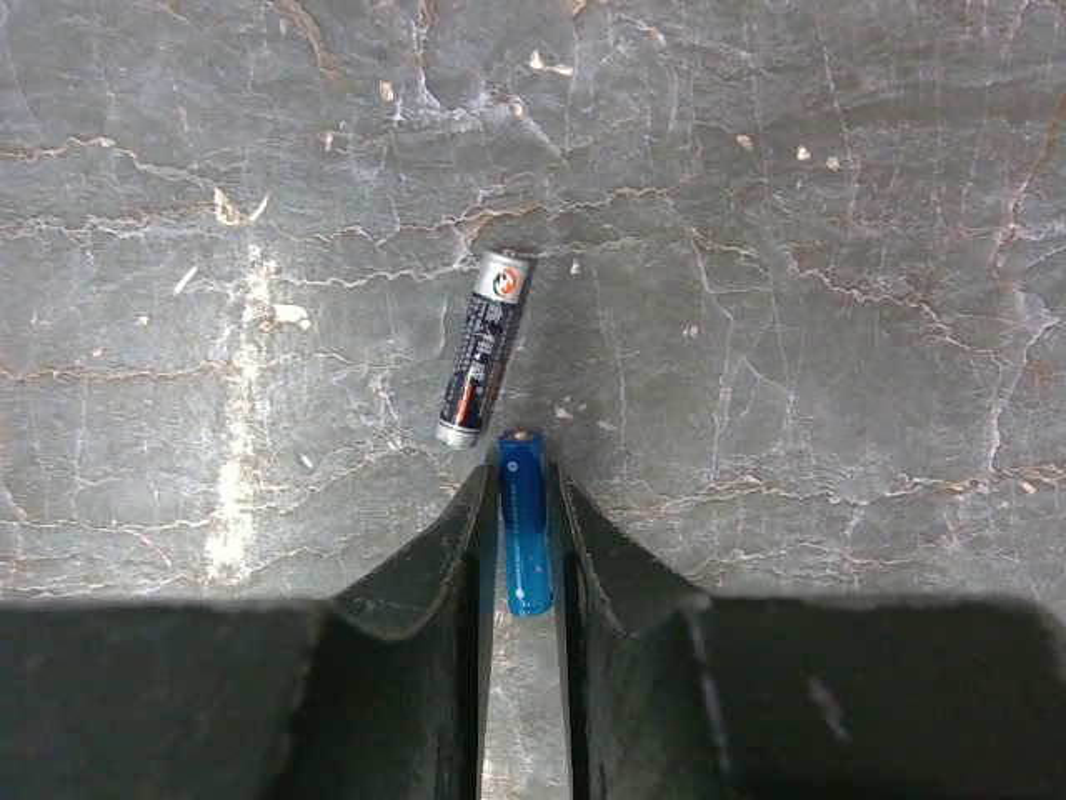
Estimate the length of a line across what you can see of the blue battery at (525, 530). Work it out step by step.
True size ≈ 4.4 cm
Opposite edges: (520, 431), (531, 616)
Size in the image = √((531 - 520)² + (616 - 431)²) = 185 px
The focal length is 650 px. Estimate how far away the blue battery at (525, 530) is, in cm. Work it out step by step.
Distance from the camera = focal length · true size / size in the image = 650 · 4.4 / 185 = 15.5 cm
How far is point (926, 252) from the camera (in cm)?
14.8
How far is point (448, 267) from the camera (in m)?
0.142
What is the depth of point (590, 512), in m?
0.113
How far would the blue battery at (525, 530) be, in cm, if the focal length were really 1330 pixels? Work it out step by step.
Distance from the camera = focal length · true size / size in the image = 1330 · 4.4 / 185 = 31.6 cm
